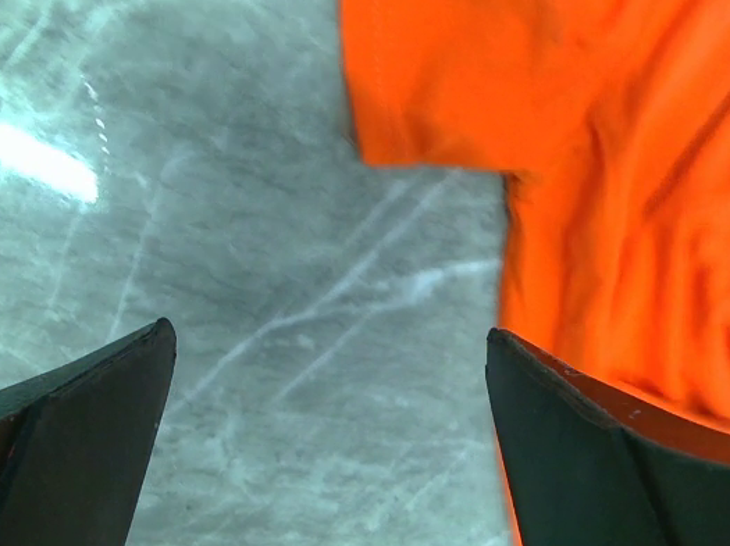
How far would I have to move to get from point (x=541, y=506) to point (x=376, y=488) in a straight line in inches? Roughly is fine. 7 inches
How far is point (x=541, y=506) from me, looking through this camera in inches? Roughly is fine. 4 inches
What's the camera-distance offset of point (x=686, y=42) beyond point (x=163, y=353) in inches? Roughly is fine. 3 inches
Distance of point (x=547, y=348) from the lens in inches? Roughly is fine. 10 inches
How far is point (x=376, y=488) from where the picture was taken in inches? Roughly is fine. 11 inches
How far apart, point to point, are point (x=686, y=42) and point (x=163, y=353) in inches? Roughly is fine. 9 inches
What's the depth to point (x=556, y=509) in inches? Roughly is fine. 4 inches
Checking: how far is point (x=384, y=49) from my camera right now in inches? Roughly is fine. 7 inches
